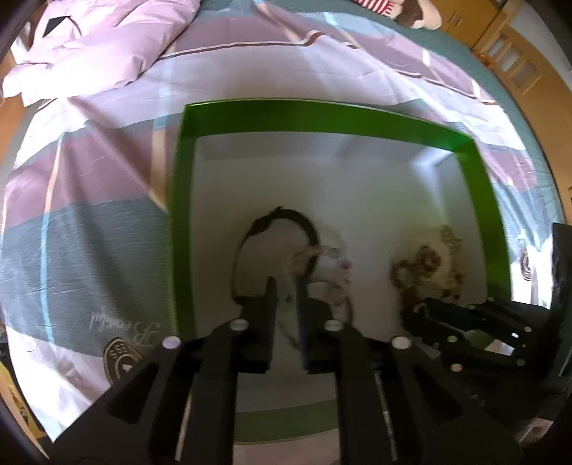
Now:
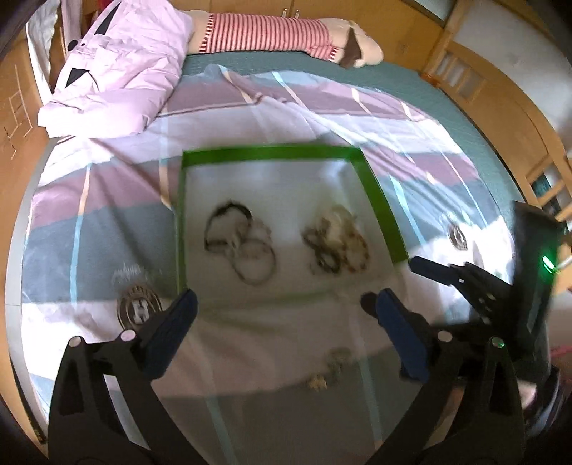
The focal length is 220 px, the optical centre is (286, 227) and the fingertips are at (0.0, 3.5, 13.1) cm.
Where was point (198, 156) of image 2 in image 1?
[214, 112]
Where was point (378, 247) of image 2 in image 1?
[473, 293]
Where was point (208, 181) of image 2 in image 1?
[235, 159]
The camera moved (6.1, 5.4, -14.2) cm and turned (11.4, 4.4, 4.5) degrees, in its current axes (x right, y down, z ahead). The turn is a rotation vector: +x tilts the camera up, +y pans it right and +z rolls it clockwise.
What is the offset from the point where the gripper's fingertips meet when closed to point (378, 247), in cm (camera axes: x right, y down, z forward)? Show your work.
In image 1: (473, 293)
Lens distortion: too large to triangulate
Depth by eye ≈ 31.1 cm
Right of the camera ≈ 14.0 cm
Down from the camera ≈ 3.1 cm
From the fingertips = (right, down, depth) − fingertips = (14.0, 3.1, 31.1) − (0.0, 3.5, 13.1) = (14.0, -0.4, 18.0) cm
Between the fingers? no
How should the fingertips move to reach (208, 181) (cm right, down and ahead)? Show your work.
In image 1: (235, 159)
Lens distortion: small
With the camera's turn undone = (235, 159) rotated by (-11.4, -4.4, -4.5) degrees = (216, 209)
Shift in y = 209 − 181 = 28 px
Pixels from centre = 209 − 227 = -18 px
Depth = (focal length × move down − pixels from centre × move ahead) ÷ shift = (220 × 5.4 − (-18) × (-14.2)) ÷ 28 = (1188 − 255.6) ÷ 28 = 932.4 ÷ 28 = 33.3 cm
Right of the camera ≈ -12.5 cm
Down from the camera ≈ -7.4 cm
From the fingertips = (right, down, depth) − fingertips = (-12.5, -7.4, 33.3) − (0.0, 3.5, 13.1) = (-12.5, -10.9, 20.2) cm
Between the fingers? no
